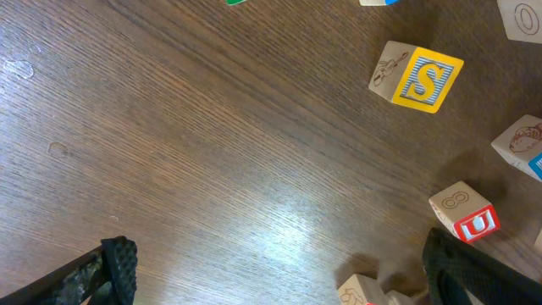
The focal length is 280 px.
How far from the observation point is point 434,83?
5.78 inches

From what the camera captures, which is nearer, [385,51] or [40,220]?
[385,51]

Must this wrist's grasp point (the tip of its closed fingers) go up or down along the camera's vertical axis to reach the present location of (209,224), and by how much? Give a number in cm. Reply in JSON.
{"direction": "down", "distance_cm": 2.2}

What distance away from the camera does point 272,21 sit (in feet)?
0.50

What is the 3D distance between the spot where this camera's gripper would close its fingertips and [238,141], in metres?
0.10

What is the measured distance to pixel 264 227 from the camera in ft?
0.73

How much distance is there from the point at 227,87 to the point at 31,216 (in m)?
0.17

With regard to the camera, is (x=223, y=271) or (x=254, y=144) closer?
(x=254, y=144)

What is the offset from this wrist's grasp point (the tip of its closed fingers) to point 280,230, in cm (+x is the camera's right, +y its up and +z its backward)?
(0.9, -3.0, -13.1)

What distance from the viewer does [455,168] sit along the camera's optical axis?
213mm

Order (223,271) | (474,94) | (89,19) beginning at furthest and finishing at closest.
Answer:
(223,271), (474,94), (89,19)

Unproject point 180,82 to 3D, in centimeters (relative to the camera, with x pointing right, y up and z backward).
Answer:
(-5.4, 4.2, -16.3)

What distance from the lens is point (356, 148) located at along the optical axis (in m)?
0.20

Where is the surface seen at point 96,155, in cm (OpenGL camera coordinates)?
(-11.5, -0.2, -18.0)

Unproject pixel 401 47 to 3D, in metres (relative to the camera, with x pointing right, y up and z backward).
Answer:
(0.071, 0.057, -0.148)

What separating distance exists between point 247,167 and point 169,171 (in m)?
0.05

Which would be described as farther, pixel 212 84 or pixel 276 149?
pixel 276 149

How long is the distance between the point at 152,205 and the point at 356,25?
0.599ft

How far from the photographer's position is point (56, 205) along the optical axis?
0.20 metres

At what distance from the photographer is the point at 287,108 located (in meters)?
0.18

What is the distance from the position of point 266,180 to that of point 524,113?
7.55 inches

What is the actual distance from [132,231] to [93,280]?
0.16 m

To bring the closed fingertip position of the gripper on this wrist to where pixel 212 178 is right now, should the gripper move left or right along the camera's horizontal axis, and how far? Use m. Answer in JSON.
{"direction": "left", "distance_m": 0.041}

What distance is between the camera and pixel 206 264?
238 mm

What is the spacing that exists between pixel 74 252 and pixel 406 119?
27.2 centimetres

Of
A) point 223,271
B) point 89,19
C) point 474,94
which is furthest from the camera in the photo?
point 223,271

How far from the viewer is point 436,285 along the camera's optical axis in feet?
0.26
